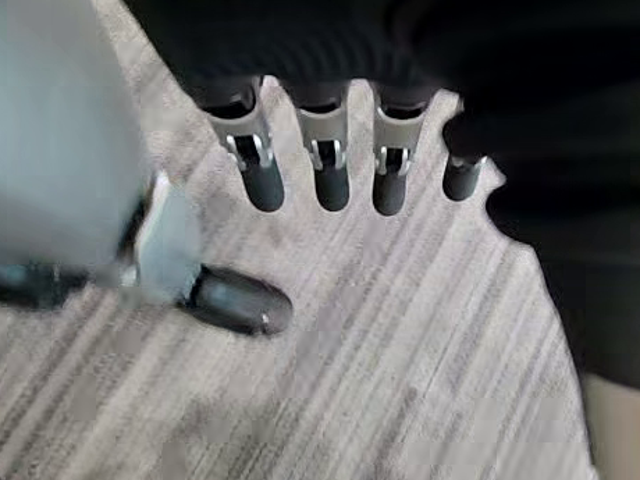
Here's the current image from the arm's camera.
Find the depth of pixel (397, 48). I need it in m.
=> 0.07 m, roughly.
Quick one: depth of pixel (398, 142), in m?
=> It's about 0.15 m away.
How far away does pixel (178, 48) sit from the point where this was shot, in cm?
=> Estimated at 9 cm.
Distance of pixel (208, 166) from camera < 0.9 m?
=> Yes.
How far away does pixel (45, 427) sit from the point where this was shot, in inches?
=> Approximately 20 in.
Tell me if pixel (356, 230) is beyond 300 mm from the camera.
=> Yes.
